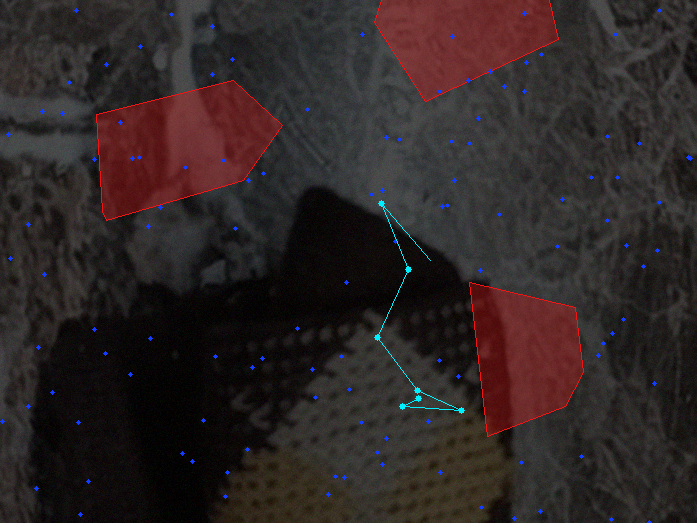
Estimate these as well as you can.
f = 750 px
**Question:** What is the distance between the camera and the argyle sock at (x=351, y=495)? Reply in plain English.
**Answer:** I'd estimate 0.065 metres.

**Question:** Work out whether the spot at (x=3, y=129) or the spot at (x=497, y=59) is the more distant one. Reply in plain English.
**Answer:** I'd go with the spot at (x=497, y=59).

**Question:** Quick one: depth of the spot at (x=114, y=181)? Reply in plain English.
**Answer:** Close to 0.100 metres.

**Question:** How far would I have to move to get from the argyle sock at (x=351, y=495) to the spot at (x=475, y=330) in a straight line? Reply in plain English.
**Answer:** roughly 0.019 metres

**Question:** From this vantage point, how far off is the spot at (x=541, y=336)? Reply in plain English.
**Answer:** The spot at (x=541, y=336) sits about 0.118 metres away.

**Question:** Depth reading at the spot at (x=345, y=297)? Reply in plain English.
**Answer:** It's roughly 0.072 metres from the lens.

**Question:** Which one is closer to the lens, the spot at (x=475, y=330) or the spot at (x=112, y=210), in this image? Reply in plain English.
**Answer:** The spot at (x=475, y=330), I think.

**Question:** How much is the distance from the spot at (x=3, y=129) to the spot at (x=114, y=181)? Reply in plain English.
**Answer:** Estimated: 0.018 metres.

